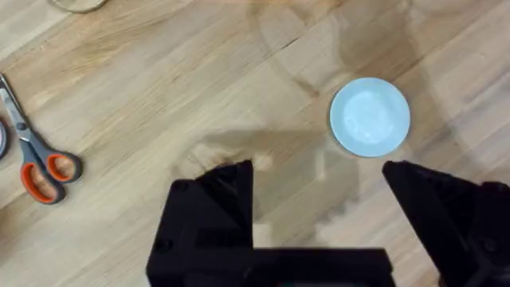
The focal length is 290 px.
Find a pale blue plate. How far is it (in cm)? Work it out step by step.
Location: (369, 112)
Edge pixels: (342, 89), (398, 145)
Size in pixels = √((398 − 342)² + (145 − 89)²) = 79 px
True size ≈ 11.3 cm
Distance = focal length × true size / size in pixels = 290 × 11.3 / 79 = 41.5 cm
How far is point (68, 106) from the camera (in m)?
0.424
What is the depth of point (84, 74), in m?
0.427
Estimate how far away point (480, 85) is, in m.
0.427
